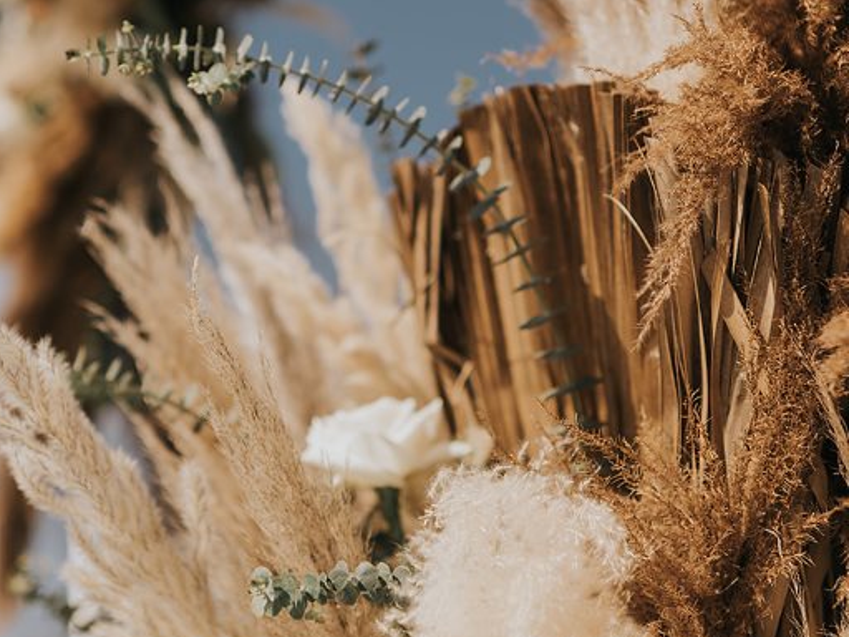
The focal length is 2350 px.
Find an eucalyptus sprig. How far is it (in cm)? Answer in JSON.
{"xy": [375, 111], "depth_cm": 101.3}
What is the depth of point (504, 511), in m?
0.937
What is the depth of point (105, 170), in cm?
229.9
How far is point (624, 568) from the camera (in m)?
0.930
